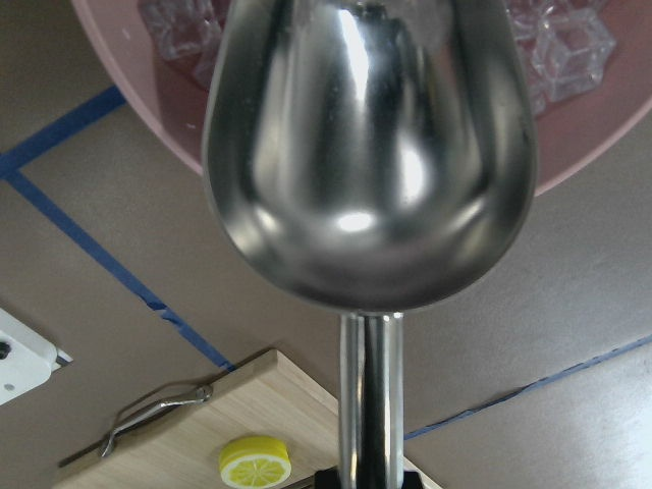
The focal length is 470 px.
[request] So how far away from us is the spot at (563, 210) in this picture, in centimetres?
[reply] 31.6 cm
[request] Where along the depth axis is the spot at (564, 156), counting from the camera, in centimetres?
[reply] 17.9 cm
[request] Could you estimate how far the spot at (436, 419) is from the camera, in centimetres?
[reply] 45.2 cm
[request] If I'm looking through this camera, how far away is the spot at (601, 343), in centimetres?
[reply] 41.5 cm
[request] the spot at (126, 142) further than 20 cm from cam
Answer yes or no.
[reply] yes
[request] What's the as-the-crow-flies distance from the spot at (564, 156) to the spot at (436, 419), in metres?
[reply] 0.339 m
